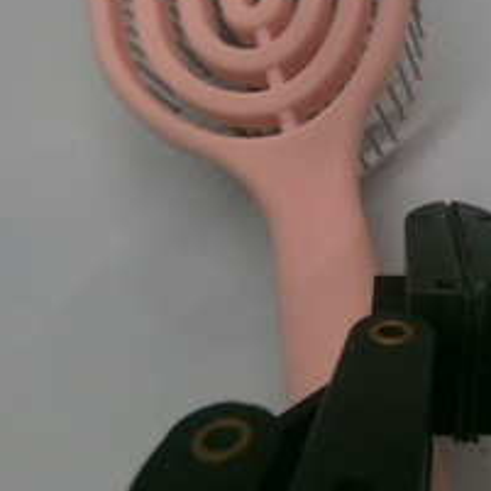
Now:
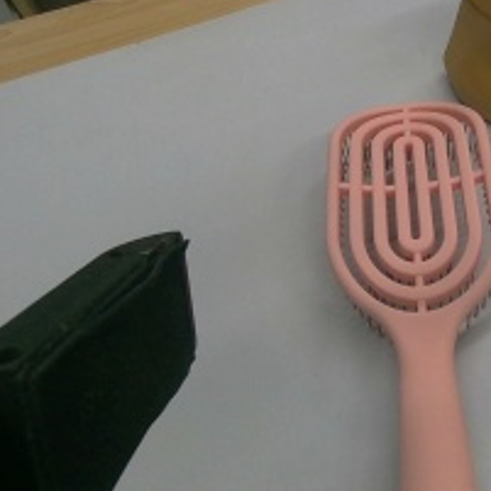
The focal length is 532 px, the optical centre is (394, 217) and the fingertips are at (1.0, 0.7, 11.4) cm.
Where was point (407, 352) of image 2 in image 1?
[272, 202]
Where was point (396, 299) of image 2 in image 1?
[241, 120]
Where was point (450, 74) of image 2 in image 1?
out of view
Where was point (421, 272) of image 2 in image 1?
[274, 61]
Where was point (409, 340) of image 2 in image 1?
[271, 183]
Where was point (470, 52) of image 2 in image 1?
out of view
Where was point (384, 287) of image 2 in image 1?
[216, 104]
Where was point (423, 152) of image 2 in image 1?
out of view
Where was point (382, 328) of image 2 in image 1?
[229, 173]
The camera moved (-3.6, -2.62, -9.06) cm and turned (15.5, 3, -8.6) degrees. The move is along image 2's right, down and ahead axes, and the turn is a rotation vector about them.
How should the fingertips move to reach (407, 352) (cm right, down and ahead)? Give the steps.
Same point in image 1: (272, 202)
Lens distortion: small
Without the rotation = (272, 202) rotated by (-15.5, -3, 8.6) degrees = (231, 327)
Shift in x = 231 − 407 = -176 px
Pixels from centre = 231 − 394 = -163 px
Depth = (focal length × move right − pixels from centre × move ahead) / shift = (532 × (-3.6) − (-163) × (-9.06)) / (-176) = (-1915.2 − 1476.78) / (-176) = -3391.98 / (-176) = 19.3 cm
Right of the camera = (x − centre x) × depth / focal length = (407 − 394) × 19.3 / 532 = 0.5 cm
Down from the camera = (y − centre y) × depth / focal length = (352 − 217) × 19.3 / 532 = 4.9 cm
Offset = (right, down, depth) − fingertips = (0.5, 4.9, 19.3) − (1.0, 0.7, 11.4) = (-0.5, 4.2, 7.9) cm
Between the fingers? no
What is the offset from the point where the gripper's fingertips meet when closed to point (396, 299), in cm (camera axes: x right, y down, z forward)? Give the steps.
Same point in image 1: (241, 120)
Lens distortion: small
Without the rotation = (241, 120) rotated by (-15.5, -3, 8.6) degrees = (219, 240)
Shift in x = 219 − 396 = -177 px
Pixels from centre = 219 − 394 = -175 px
Depth = (focal length × move right − pixels from centre × move ahead) / shift = (532 × (-3.6) − (-175) × (-9.06)) / (-177) = (-1915.2 − 1585.5) / (-177) = -3500.7 / (-177) = 19.8 cm
Right of the camera = (x − centre x) × depth / focal length = (396 − 394) × 19.8 / 532 = 0.1 cm
Down from the camera = (y − centre y) × depth / focal length = (299 − 217) × 19.8 / 532 = 3.1 cm
Offset = (right, down, depth) − fingertips = (0.1, 3.1, 19.8) − (1.0, 0.7, 11.4) = (-0.9, 2.4, 8.4) cm
Between the fingers? no
